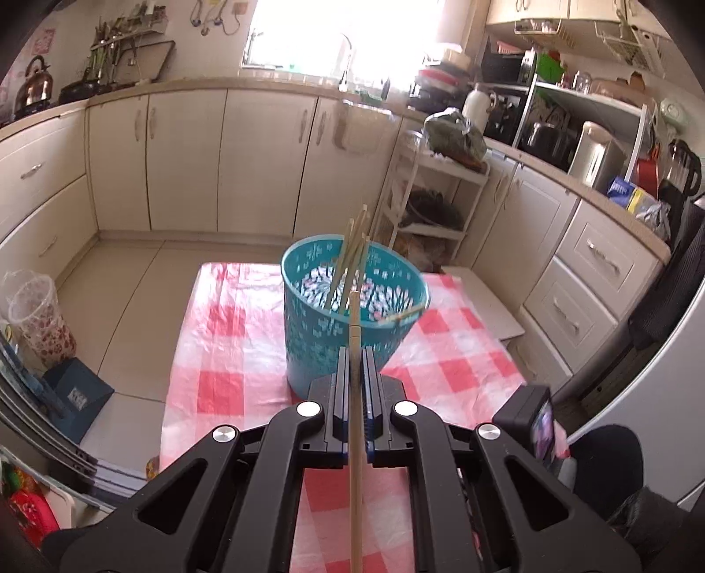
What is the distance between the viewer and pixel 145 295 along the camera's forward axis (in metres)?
0.85

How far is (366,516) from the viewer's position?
0.635 feet

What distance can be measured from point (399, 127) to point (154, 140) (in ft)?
3.52

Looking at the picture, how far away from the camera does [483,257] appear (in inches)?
41.86

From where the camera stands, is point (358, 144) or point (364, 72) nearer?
point (358, 144)

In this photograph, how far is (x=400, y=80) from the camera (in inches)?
52.71

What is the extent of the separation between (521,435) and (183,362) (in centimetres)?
34.4

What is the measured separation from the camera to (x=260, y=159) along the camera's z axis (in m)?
1.01

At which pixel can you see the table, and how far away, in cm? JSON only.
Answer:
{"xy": [220, 353], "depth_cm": 30.7}

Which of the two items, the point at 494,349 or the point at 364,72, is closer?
the point at 494,349

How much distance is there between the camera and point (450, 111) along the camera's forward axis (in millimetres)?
831

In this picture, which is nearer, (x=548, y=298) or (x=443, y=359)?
(x=443, y=359)

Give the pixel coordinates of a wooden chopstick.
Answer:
(355, 396)

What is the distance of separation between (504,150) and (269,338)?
1.12 meters

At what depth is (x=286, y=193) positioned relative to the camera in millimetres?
1129

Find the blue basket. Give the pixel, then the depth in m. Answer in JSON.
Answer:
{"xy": [319, 341], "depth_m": 0.214}

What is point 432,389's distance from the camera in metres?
0.34

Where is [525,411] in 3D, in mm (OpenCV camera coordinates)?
(121, 87, 144)

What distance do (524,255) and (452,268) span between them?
0.29 m

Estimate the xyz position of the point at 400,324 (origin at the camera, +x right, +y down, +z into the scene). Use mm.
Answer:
(38, 29, 202)
